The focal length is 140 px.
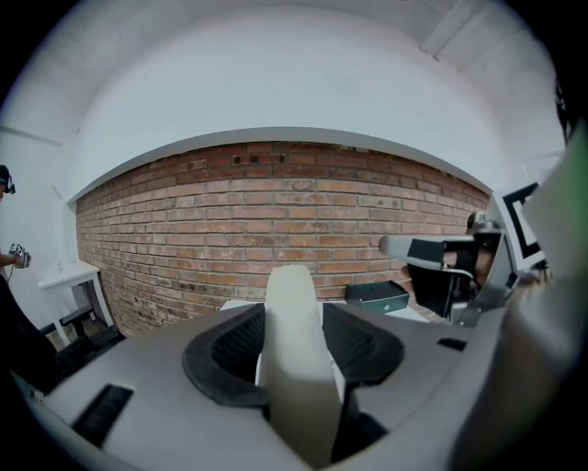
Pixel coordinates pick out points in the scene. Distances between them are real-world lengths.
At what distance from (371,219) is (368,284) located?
303mm

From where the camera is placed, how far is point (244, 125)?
395mm

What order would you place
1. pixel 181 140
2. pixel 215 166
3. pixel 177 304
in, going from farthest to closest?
pixel 177 304 > pixel 215 166 > pixel 181 140

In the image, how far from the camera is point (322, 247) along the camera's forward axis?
22.86 inches

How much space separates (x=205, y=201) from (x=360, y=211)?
0.692 meters

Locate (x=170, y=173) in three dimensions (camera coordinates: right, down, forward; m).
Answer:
(-0.631, -0.318, 0.532)

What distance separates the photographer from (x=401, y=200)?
0.575 meters

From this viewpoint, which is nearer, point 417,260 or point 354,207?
point 417,260

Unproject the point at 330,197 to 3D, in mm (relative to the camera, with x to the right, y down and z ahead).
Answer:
(152, -163, 565)

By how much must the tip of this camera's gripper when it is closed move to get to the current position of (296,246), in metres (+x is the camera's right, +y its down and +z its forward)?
(0.000, -0.006, 0.468)

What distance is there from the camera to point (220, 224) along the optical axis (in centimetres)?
56.1

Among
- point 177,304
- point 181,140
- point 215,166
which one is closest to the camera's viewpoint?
point 181,140

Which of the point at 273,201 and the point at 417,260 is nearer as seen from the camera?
the point at 417,260

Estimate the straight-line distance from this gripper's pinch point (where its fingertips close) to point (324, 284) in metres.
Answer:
0.527

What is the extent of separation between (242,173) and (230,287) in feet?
1.681

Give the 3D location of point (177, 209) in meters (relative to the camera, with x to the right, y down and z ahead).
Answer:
(-0.562, -0.128, 0.549)

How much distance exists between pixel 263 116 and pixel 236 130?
0.347 ft

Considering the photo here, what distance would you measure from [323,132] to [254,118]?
0.819 feet

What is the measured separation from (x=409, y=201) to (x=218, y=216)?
920 millimetres

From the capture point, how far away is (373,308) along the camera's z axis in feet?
1.491

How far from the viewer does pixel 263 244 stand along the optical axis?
0.572 m

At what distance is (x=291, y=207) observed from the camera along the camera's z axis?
0.564m

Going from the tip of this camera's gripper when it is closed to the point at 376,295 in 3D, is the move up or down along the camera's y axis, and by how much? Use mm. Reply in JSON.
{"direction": "down", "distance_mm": 189}

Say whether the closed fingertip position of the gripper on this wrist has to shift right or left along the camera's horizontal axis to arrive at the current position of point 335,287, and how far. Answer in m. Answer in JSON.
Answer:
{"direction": "right", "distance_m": 0.181}

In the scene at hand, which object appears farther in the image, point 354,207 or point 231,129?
point 354,207

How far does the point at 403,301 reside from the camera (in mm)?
459

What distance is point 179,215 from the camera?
1.810 feet
